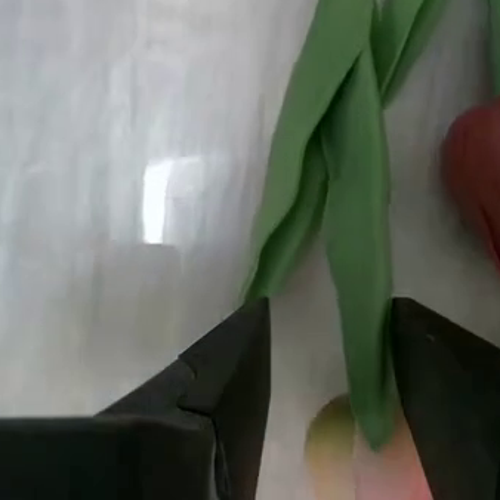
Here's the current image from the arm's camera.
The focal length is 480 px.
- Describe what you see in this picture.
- Long green leaf-like strips lie over a pale, shiny surface, with two black gripper fingers reaching in from the bottom. A dark red object is partly in view on the right, and something yellowish and pink shows near the bottom. A bright reflection of light can be seen on the left.
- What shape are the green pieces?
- They are long, flat strips with tapered ends, like leaves.
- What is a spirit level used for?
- A spirit level is used to check whether a surface is perfectly horizontal or vertical.
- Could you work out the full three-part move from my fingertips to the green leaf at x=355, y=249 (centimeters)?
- Right by 0.6 cm, up by 1.3 cm, forward by 1.3 cm
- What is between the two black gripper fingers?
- The tip of a long green leaf-like strip is between the gripper fingers.
